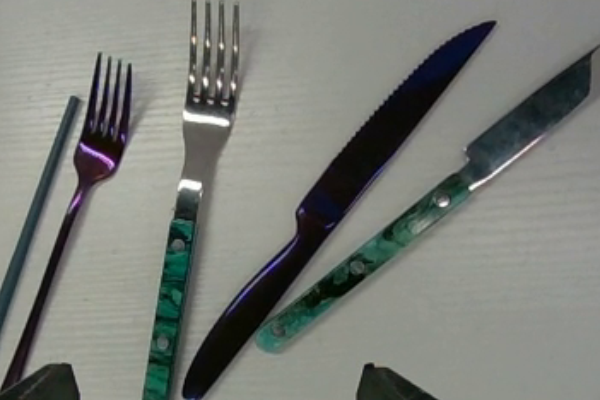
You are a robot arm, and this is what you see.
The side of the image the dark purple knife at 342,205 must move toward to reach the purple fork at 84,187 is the left.
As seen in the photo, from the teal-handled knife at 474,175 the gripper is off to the left.
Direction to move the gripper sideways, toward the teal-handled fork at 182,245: left.
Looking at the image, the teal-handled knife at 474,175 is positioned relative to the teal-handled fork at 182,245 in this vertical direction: up.
